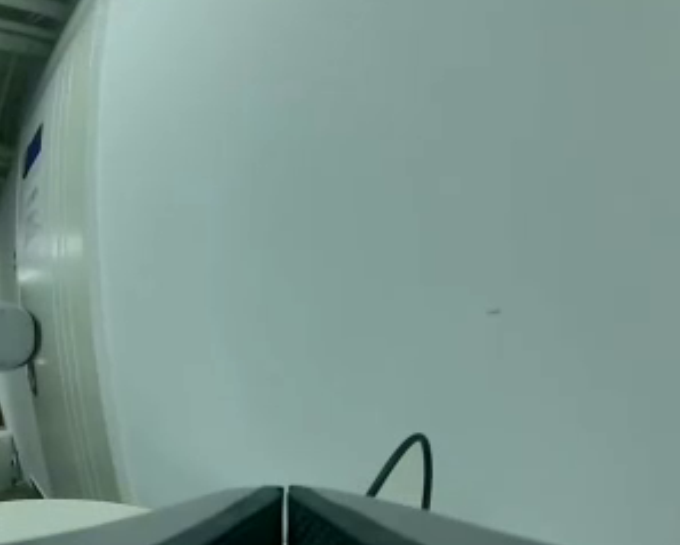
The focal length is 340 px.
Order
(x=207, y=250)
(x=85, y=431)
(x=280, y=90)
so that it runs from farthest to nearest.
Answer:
1. (x=85, y=431)
2. (x=207, y=250)
3. (x=280, y=90)

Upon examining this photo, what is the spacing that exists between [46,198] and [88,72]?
35.3 centimetres

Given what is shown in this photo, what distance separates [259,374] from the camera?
330mm

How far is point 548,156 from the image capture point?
8.36 inches

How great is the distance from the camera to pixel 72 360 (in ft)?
2.004

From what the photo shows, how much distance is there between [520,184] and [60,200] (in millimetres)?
889

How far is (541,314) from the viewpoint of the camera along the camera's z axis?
213mm

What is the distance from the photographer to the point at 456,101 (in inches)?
9.58

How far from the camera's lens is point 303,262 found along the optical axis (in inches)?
12.10

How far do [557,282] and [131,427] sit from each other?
0.599 meters

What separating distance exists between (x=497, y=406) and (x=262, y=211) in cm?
26.5

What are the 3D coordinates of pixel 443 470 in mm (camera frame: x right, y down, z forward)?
(83, 148, 236)

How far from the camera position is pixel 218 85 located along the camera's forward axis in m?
0.374

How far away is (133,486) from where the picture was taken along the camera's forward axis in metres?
0.471

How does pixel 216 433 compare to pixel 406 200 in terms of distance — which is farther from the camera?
pixel 216 433

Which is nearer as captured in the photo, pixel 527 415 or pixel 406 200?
pixel 527 415

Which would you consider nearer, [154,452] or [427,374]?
[427,374]

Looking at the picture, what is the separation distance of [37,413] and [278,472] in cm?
111.2

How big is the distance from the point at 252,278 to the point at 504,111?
10.16 inches

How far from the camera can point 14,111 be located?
1.141 metres

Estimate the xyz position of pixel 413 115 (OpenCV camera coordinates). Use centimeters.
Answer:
(5.7, -12.0, 26.0)

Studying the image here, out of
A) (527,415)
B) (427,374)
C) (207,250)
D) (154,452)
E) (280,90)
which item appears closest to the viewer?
(527,415)

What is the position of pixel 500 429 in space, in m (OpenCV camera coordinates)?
(0.115, 0.105, 0.219)
